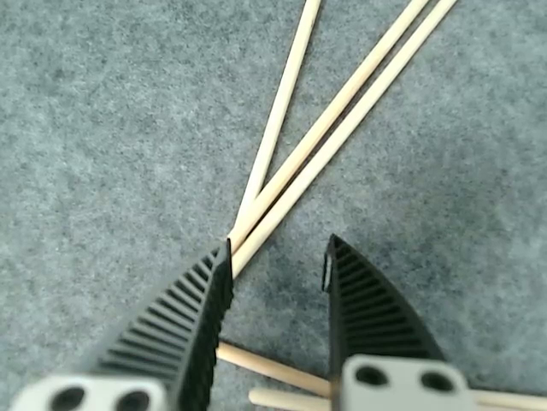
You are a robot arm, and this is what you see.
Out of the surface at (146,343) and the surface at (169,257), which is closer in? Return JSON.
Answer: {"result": "surface at (146,343)"}
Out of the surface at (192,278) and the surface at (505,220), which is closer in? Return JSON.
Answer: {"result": "surface at (192,278)"}
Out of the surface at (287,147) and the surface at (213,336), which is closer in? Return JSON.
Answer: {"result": "surface at (213,336)"}
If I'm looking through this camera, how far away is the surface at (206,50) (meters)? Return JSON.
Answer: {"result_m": 0.163}
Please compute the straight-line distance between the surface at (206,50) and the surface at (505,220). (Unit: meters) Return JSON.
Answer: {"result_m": 0.140}
